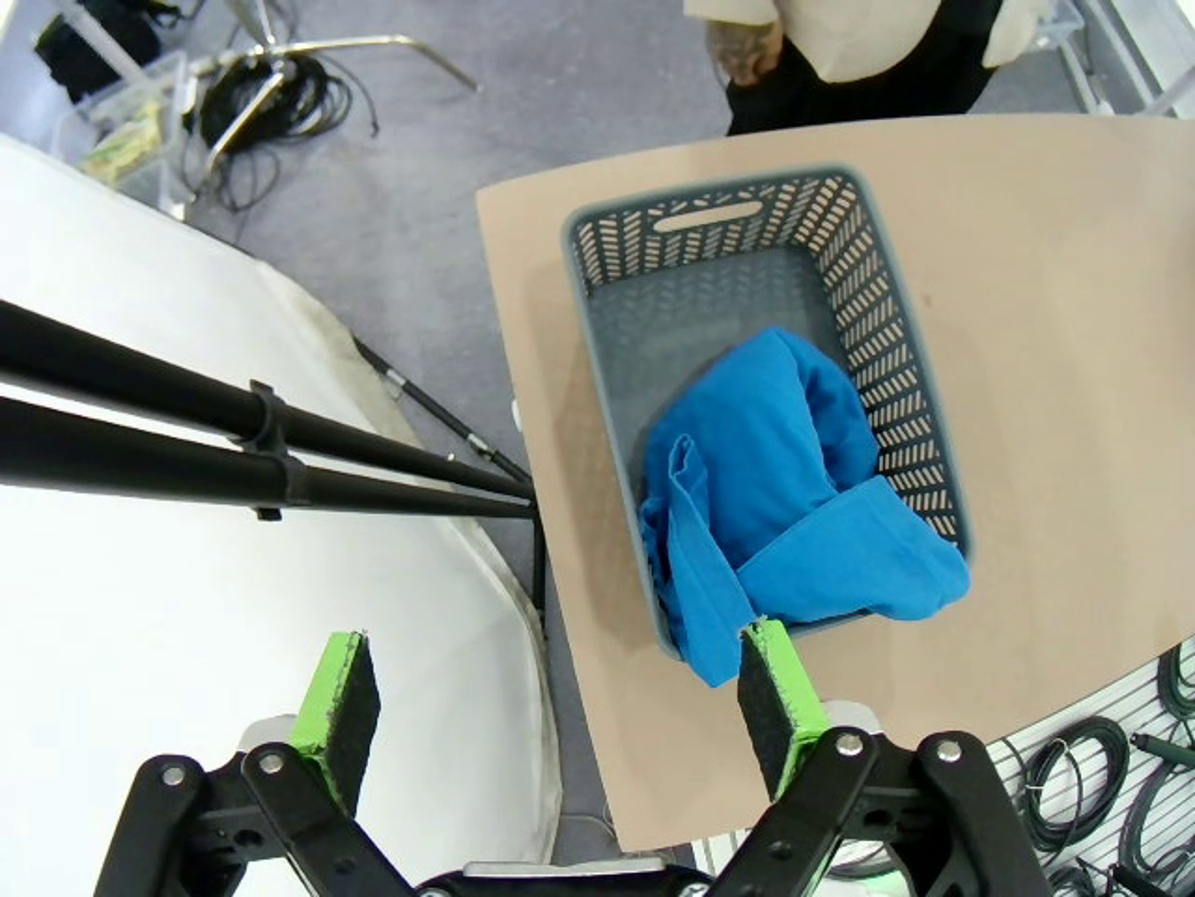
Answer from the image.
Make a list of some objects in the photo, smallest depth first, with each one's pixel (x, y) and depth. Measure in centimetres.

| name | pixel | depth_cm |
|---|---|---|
| black tripod stand | [42, 447] | 15.8 |
| blue cloth | [766, 496] | 42.0 |
| gray plastic basket | [665, 284] | 55.2 |
| black cable | [1050, 838] | 60.8 |
| clear plastic bin | [155, 182] | 140.8 |
| black cable | [314, 98] | 155.5 |

